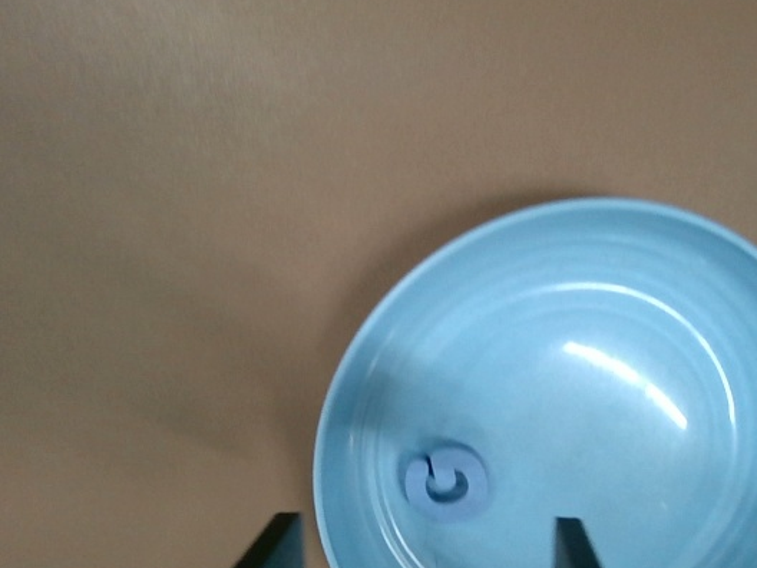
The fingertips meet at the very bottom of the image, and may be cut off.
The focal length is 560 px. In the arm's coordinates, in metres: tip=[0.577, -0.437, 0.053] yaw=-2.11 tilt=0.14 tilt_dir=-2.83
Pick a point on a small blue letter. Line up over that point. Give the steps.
Small blue letter: pixel (446, 482)
Going straight down, the gripper lands at: (423, 484)
Gap right in the image ~ 0.009 m
Gap up in the image ~ -0.001 m
Image right, in the arm's axes = (cos(yaw), sin(yaw)) = (cos(-2.11), sin(-2.11)) = (-0.513, -0.858)
Image up, in the arm's axes = (-sin(yaw), cos(yaw)) = (0.858, -0.513)
Move = gap right * image right + gap up * image up = 0.009 * (-0.513, -0.858) + (-0.001) * (0.858, -0.513) = (-0.005, -0.007) m
Goal = tip + move = (0.577, -0.437) + (-0.005, -0.007) = (0.572, -0.444) m
Distance to move = sqrt((-0.005)**2 + (-0.007)**2) = 0.009 m
Lined up to begin with (within 0.02 m)? 0.009 < 0.02, so yes
